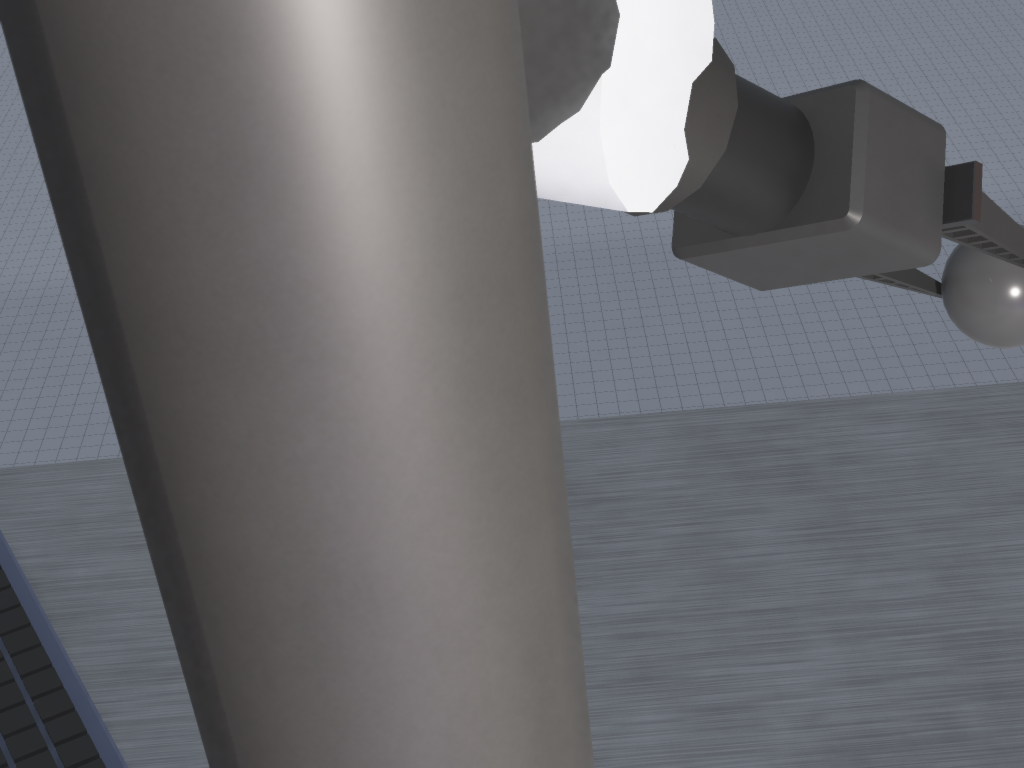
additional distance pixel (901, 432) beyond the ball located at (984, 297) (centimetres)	24
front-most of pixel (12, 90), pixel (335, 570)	pixel (335, 570)
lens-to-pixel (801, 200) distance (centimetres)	64
